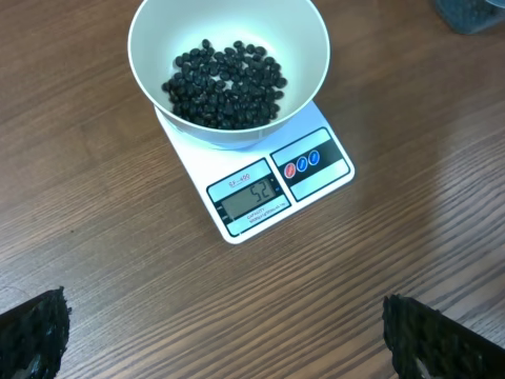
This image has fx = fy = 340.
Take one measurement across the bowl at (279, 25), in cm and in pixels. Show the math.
Actual span ≈ 15.7 cm
Edges: (134, 74), (325, 74)
Apparent span = 325 - 134 = 191 px
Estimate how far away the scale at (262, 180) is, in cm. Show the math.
Actual span ≈ 14.9 cm
Edges: (192, 180), (319, 111)
Apparent span = √((319 - 192)² + (180 - 111)²) = 145 px
Distance from the camera = focal length · actual span / apparent span = 340 · 14.9 / 145 = 34.9 cm
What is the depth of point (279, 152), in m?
0.34
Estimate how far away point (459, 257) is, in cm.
34.5
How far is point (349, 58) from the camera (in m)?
0.40
